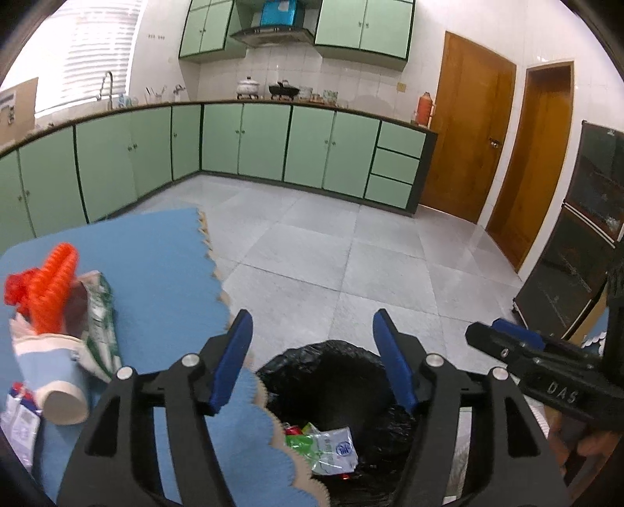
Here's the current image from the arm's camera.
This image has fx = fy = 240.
1. Please report the distance between the lens and the black bag @ (x=331, y=370).
(A) 2.0 metres (B) 0.4 metres (C) 0.9 metres
B
2. closer to camera: the spot at pixel (x=419, y=131) or the blue-topped table @ (x=163, y=265)?
(A) the spot at pixel (x=419, y=131) (B) the blue-topped table @ (x=163, y=265)
B
3. I'm checking: the spot at pixel (x=362, y=78) further than 1 metre from the camera?
(A) Yes (B) No
A
4. Between the green-and-white wrapper @ (x=331, y=448) and the spot at pixel (x=390, y=147), which is further from where the shot was taken?
(A) the spot at pixel (x=390, y=147) (B) the green-and-white wrapper @ (x=331, y=448)
A
5. Which sits further from the lens, the spot at pixel (x=373, y=307) or the spot at pixel (x=252, y=136)?
(A) the spot at pixel (x=252, y=136) (B) the spot at pixel (x=373, y=307)
A
6. please estimate depth for the spot at pixel (x=266, y=114)
(A) 3.6 metres (B) 1.8 metres (C) 0.9 metres (D) 0.4 metres
B
